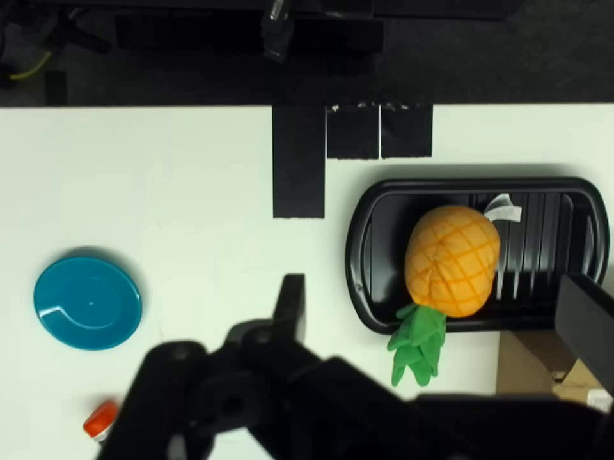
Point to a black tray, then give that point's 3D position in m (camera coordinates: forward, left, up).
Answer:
[529,187], at (0.421, -0.205, 0.039)

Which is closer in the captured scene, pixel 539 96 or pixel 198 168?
pixel 198 168

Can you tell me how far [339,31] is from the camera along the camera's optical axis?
1.162m

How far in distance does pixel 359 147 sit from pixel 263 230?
12.3 cm

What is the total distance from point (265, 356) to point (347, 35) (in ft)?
3.866

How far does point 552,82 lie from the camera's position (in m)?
1.182

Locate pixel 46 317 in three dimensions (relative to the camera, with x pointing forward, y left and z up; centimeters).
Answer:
(47.7, 25.3, -8.6)

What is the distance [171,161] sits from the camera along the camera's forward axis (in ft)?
1.474

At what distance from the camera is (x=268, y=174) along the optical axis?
0.451 m

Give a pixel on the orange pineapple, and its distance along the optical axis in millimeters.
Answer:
[453,262], 380 millimeters

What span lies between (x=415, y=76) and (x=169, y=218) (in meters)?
0.913

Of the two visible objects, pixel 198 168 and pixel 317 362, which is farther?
pixel 198 168

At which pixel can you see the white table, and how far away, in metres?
(203,186), 0.453 metres

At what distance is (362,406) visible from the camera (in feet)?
0.279

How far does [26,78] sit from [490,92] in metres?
1.163

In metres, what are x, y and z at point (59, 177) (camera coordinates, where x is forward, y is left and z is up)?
(0.454, 0.229, 0.049)

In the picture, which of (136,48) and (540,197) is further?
(136,48)

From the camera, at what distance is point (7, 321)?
48.3 centimetres

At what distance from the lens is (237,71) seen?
1191 millimetres

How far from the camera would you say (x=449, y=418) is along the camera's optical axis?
85mm
